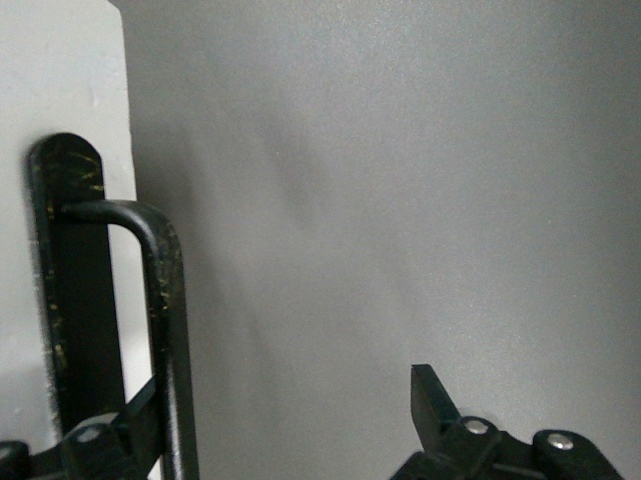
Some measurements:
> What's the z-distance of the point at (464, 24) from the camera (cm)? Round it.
25
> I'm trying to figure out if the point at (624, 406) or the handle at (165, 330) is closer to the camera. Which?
handle at (165, 330)
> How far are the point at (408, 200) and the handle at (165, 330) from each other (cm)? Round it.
20
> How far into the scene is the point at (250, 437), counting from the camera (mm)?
310
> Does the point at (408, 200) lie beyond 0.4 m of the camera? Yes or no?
no
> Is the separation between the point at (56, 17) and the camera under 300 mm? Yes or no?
yes
